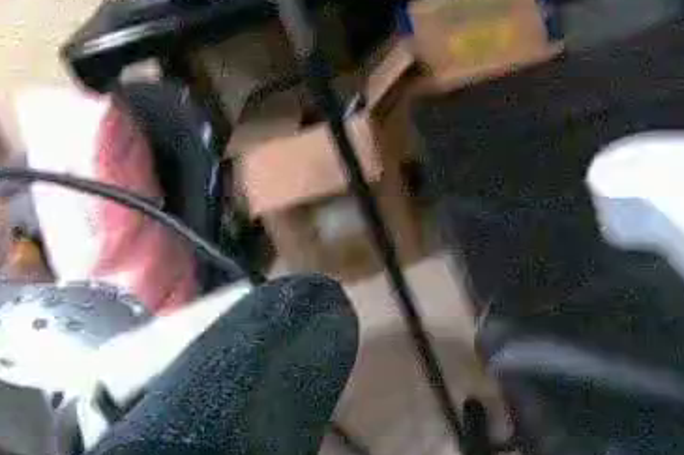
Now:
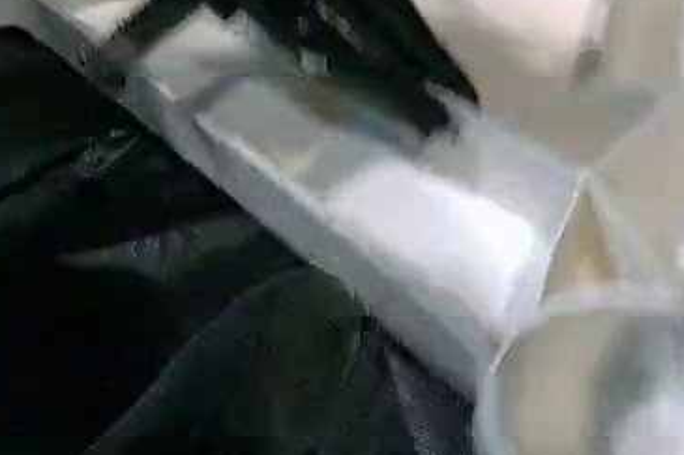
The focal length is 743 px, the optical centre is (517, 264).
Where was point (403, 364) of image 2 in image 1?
out of view
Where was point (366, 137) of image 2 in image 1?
out of view
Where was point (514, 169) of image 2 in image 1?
out of view
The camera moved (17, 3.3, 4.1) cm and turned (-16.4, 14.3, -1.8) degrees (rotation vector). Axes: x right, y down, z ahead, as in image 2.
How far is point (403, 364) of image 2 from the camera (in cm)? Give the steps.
Match in image 1: out of view, so can't triangulate
Depth by eye ≈ 19.7 cm
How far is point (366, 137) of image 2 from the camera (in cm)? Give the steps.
Match in image 1: out of view, so can't triangulate
Depth by eye ≈ 20.7 cm
